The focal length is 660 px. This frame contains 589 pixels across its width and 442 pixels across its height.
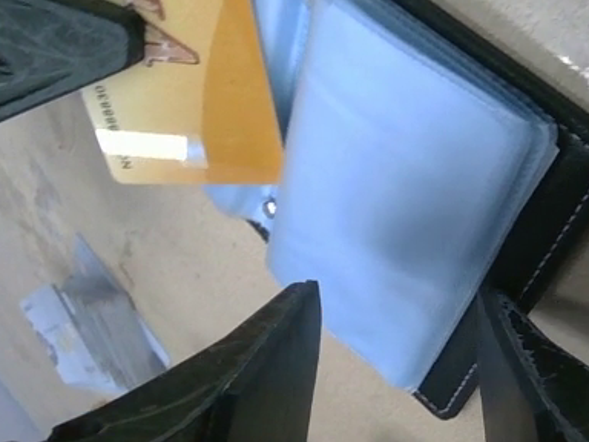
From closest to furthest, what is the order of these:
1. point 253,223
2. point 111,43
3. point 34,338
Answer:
point 111,43
point 253,223
point 34,338

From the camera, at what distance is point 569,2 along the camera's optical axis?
4.21 inches

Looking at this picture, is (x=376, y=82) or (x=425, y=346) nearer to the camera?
(x=376, y=82)

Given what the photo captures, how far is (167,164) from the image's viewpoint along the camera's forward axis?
0.192m

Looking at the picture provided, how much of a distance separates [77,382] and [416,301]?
0.292 m

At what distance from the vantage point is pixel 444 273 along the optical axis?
14.3cm

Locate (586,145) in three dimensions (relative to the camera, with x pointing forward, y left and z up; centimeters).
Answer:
(11.2, -5.3, 1.4)

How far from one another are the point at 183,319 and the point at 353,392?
11.3cm

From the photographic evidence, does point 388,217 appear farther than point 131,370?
No

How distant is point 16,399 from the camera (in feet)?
2.628

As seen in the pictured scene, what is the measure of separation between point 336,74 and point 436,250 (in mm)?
44

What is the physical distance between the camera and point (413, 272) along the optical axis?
0.490 feet

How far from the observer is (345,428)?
23.8 centimetres

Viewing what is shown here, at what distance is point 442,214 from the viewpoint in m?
0.135

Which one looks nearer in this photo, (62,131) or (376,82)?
(376,82)

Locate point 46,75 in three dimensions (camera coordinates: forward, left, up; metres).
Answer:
(0.180, 0.061, 0.037)

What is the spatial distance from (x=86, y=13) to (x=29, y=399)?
638mm

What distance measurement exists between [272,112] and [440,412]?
9.3 centimetres

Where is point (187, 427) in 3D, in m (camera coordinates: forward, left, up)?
(0.078, 0.011, -0.023)

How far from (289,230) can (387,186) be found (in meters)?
0.044

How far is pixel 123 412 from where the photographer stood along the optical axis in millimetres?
87

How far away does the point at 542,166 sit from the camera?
0.386 ft

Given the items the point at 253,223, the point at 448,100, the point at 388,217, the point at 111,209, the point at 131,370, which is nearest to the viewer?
the point at 448,100
